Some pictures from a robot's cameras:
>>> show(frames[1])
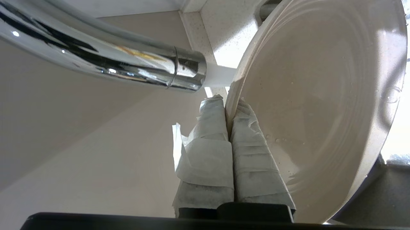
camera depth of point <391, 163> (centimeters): 42
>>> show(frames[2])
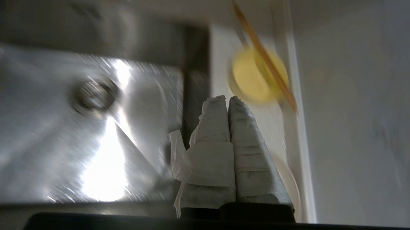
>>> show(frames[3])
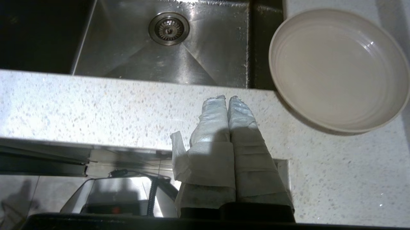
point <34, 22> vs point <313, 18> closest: point <313, 18>
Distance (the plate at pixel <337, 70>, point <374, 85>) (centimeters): 5
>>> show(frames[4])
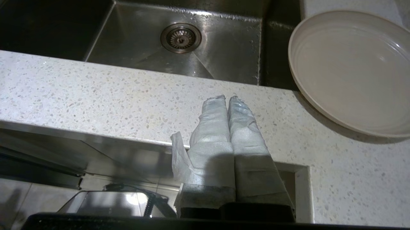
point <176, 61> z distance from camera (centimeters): 57
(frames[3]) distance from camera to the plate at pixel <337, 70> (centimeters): 31
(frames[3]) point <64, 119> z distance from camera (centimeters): 28
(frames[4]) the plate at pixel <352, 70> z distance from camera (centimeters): 28
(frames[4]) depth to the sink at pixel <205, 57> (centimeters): 58
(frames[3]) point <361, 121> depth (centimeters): 27
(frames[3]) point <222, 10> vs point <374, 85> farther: point <222, 10>
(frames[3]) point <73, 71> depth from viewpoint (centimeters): 55
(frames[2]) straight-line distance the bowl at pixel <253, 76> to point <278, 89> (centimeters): 6
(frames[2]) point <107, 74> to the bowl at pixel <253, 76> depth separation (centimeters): 14
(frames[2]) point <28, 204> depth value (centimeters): 45
